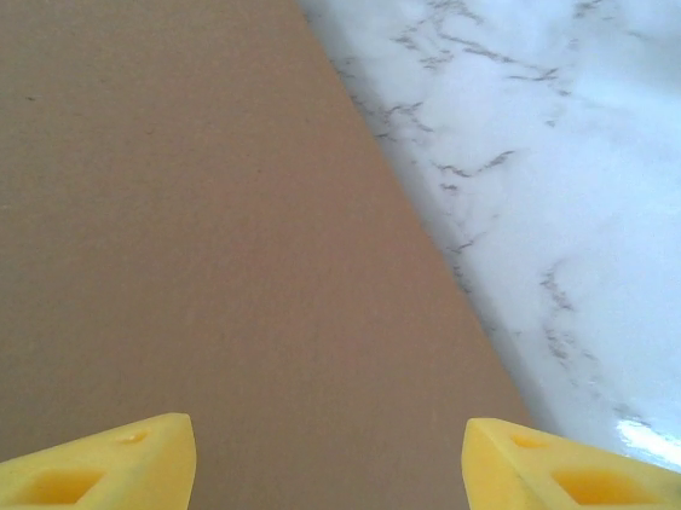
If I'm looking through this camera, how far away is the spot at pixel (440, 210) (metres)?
Roughly 0.189 m.
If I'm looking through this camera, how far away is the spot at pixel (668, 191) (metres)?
Roughly 0.143 m.
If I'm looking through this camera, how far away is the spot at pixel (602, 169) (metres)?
Roughly 0.152 m.
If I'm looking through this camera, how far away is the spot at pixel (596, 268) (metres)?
Roughly 0.160 m.
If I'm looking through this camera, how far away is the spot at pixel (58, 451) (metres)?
Roughly 0.072 m.
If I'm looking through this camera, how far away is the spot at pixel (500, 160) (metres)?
Roughly 0.170 m.
